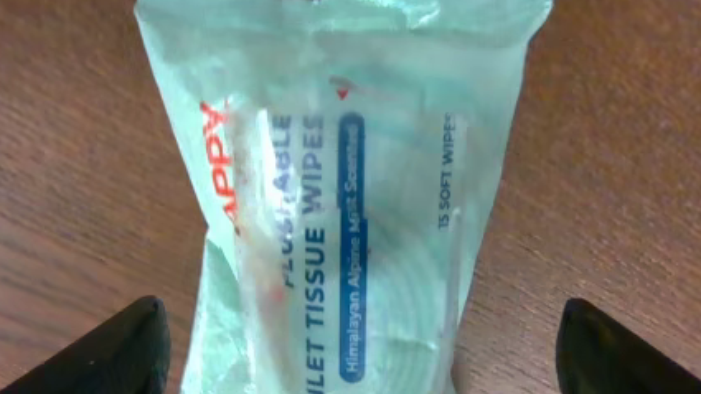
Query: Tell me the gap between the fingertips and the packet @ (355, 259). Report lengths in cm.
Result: 1.7 centimetres.
